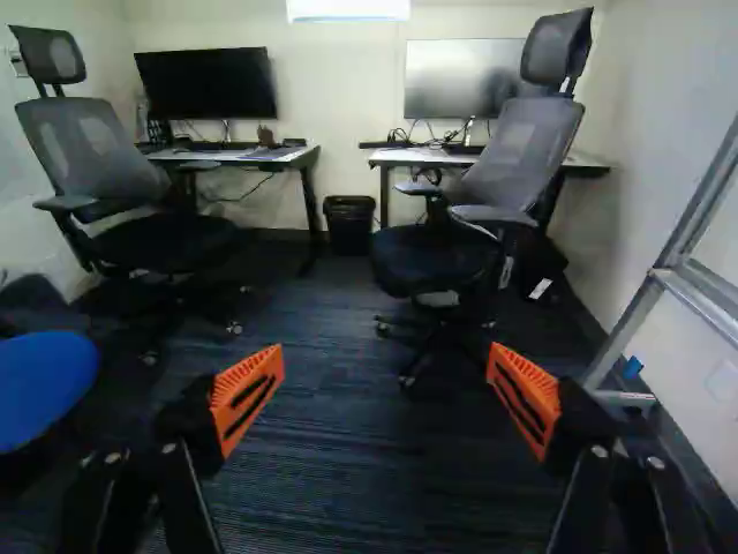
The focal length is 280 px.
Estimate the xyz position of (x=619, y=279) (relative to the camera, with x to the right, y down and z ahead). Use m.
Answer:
(1.143, -0.040, 1.288)

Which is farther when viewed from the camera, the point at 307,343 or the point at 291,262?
the point at 291,262

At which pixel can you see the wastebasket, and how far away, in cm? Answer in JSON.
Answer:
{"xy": [349, 225], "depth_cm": 206.6}

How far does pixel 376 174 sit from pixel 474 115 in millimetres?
748

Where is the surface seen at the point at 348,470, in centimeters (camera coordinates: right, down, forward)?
(-10.3, 61.9, 93.1)

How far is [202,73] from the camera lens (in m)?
1.61

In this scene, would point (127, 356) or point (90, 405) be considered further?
point (127, 356)

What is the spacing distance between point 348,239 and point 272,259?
0.60m

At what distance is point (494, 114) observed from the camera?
5.471 ft

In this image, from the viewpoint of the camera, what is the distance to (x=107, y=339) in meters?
1.40

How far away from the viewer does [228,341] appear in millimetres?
1417

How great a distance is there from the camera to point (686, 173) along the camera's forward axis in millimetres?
986

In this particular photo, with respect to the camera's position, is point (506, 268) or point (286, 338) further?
point (286, 338)

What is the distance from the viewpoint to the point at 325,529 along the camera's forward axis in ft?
2.63

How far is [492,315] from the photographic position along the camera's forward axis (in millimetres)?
1551

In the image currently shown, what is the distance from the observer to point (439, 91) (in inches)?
64.48

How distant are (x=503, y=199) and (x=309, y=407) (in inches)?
42.55

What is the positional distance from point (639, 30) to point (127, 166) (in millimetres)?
2430
